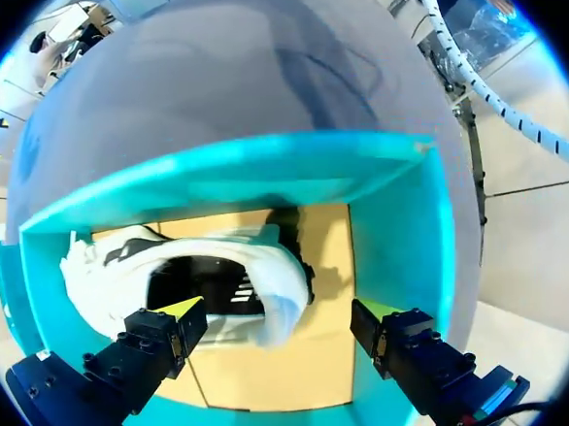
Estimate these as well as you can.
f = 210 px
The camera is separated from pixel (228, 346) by 11.0 cm.
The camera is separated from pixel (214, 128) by 22.1 cm.
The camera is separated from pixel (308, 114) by 22.2 cm.
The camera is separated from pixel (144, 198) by 10.2 cm.
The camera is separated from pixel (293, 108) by 22.3 cm.
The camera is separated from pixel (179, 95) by 22.6 cm.
